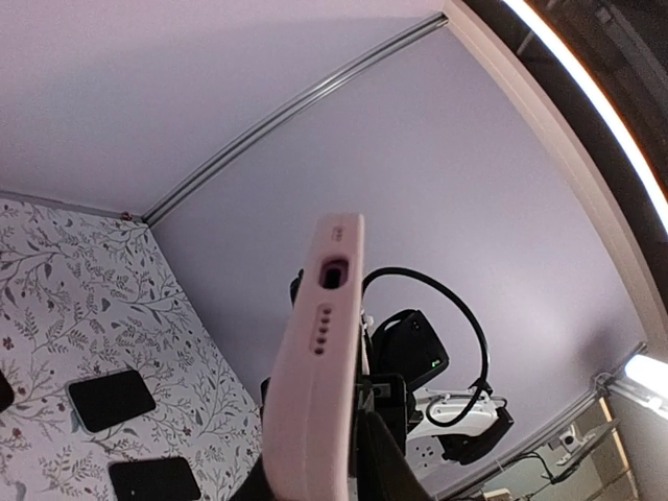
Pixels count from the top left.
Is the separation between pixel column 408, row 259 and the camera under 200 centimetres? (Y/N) Y
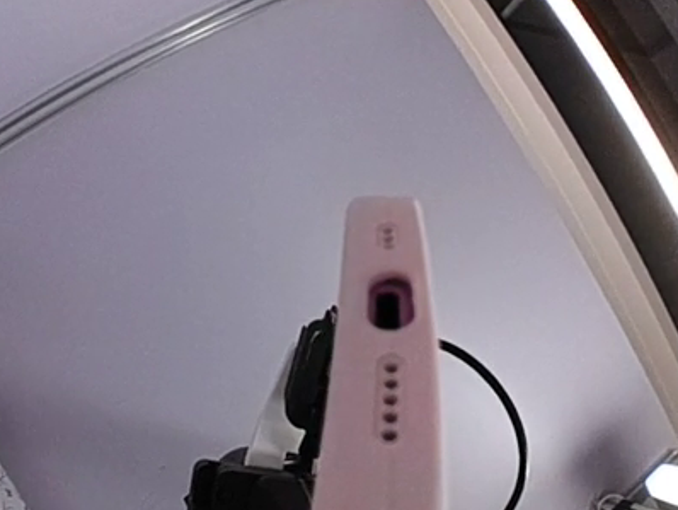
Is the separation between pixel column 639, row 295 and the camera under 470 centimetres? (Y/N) Y
